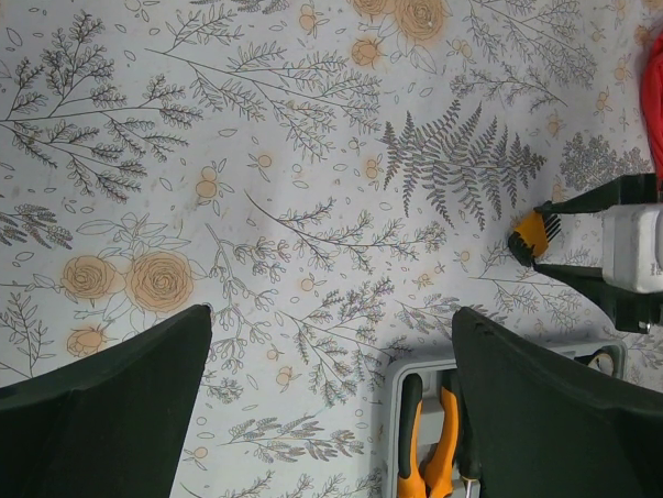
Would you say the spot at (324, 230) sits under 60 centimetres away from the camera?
Yes
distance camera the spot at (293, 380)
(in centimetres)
Approximately 30.6 centimetres
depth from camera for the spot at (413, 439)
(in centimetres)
Approximately 31.5 centimetres
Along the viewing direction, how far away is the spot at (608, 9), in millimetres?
Approximately 376 millimetres
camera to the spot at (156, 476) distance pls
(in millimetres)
Approximately 105 millimetres
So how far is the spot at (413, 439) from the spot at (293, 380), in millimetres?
Approximately 102 millimetres
